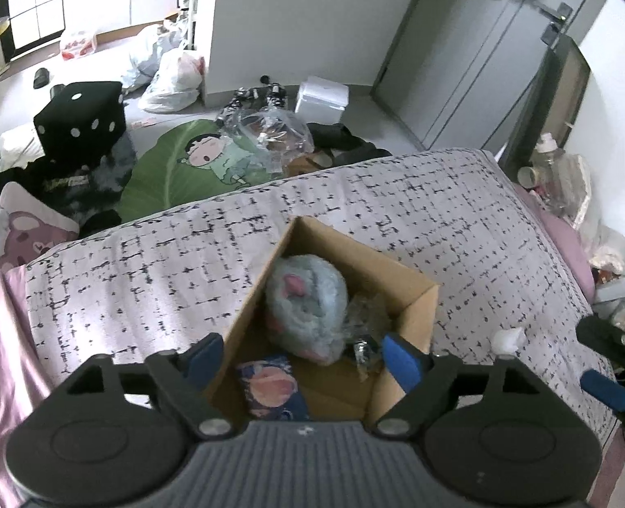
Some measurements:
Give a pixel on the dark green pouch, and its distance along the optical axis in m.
This image doesn't seem to have a dark green pouch in it.
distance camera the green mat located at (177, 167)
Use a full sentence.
In camera coordinates, the green mat located at (177, 167) has a depth of 0.954 metres.
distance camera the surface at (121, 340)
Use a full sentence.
From where the picture was taken, the surface at (121, 340) is about 0.256 metres away.
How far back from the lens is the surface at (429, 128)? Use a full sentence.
Seen from the camera, the surface at (429, 128) lies at a depth of 1.306 metres.
